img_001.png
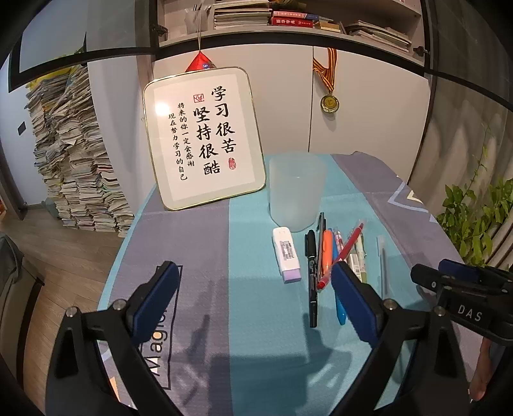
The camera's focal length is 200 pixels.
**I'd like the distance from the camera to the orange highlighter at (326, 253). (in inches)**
roughly 9.4 inches

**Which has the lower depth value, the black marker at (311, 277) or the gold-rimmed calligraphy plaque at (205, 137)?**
the black marker

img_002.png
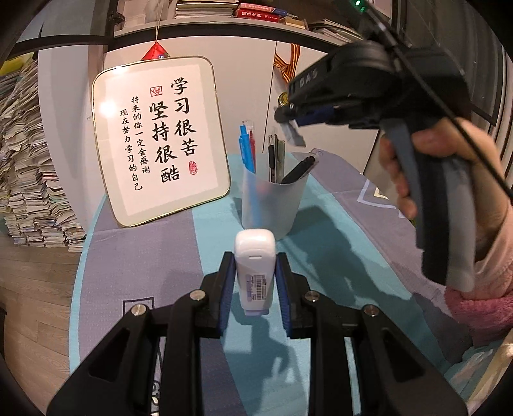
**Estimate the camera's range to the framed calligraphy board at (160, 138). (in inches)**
roughly 9.5 inches

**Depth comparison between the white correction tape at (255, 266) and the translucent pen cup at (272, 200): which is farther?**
the translucent pen cup

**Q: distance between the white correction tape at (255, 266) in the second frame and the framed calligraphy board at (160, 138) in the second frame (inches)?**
roughly 9.1 inches

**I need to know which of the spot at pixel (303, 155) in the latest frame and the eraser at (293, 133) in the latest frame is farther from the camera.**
the spot at pixel (303, 155) in the latest frame

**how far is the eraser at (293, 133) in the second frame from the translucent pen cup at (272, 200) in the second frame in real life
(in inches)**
roughly 3.0 inches

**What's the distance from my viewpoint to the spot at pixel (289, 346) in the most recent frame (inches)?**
roughly 6.2 inches

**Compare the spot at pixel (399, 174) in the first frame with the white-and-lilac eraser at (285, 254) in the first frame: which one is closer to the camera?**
the white-and-lilac eraser at (285, 254) in the first frame

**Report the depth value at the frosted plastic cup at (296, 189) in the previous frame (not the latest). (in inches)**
roughly 9.3 inches

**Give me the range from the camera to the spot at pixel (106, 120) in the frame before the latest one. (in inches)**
roughly 19.6 inches

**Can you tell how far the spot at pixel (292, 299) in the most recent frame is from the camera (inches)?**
roughly 3.0 inches

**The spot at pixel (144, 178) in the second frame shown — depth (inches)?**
roughly 9.5 inches

